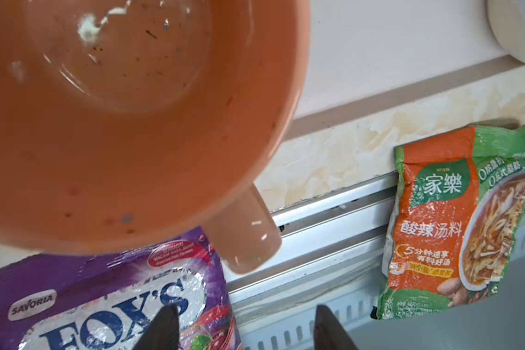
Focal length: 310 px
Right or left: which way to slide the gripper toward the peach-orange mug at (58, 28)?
left

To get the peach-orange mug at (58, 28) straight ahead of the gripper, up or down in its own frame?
up

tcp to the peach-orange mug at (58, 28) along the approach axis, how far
2.7 in

